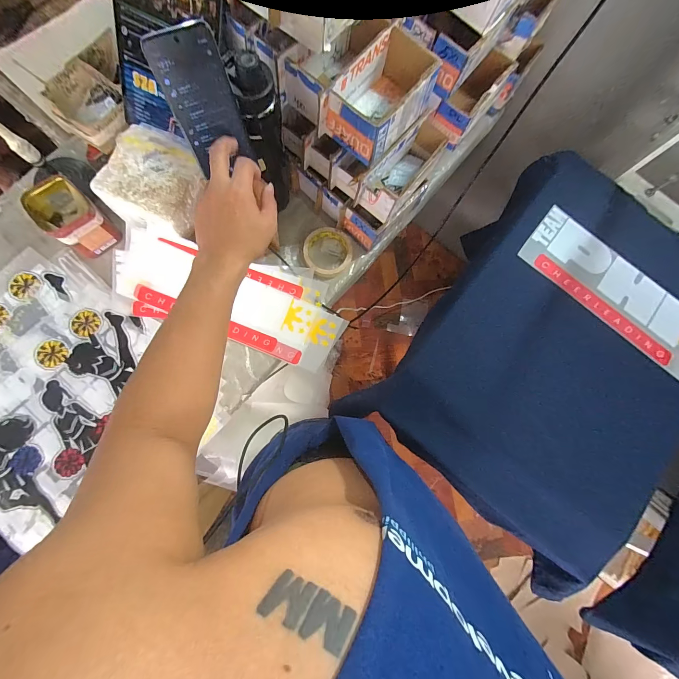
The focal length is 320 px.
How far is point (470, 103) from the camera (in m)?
0.539
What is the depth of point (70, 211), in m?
0.515
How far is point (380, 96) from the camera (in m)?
0.430
